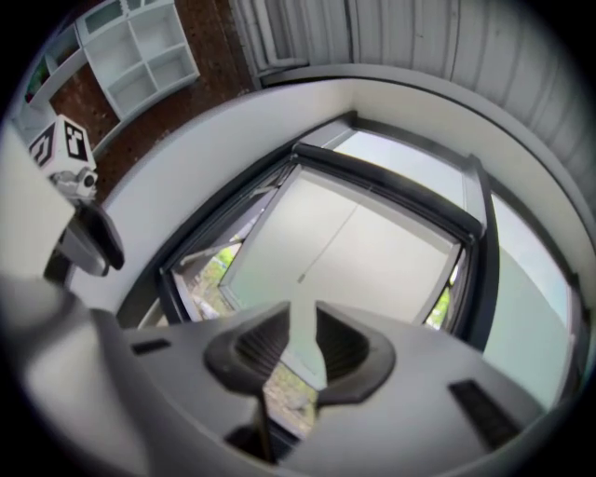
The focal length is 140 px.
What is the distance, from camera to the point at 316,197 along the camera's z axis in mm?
636

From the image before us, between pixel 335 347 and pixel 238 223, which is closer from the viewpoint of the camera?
pixel 335 347

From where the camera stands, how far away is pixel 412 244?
44.5 cm

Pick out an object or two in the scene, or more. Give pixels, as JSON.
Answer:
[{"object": "cord", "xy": [330, 241]}]

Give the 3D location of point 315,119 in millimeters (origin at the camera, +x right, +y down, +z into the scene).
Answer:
(80, -660, 675)

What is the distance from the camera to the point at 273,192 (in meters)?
0.690

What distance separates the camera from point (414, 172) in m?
0.634

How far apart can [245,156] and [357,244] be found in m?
0.580

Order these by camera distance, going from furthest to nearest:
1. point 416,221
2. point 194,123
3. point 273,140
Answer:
point 273,140 → point 416,221 → point 194,123

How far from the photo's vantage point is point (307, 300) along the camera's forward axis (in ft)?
1.732

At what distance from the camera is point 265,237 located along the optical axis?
2.223 ft

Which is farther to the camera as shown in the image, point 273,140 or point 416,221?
point 273,140

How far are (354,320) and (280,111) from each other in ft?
2.453

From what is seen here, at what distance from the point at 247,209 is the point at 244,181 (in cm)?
13.9

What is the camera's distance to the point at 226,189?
1.673 feet

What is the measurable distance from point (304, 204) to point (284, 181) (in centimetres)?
15.7

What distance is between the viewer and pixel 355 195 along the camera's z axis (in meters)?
0.571

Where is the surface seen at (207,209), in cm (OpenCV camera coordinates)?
(-36.5, -9.7, 47.9)
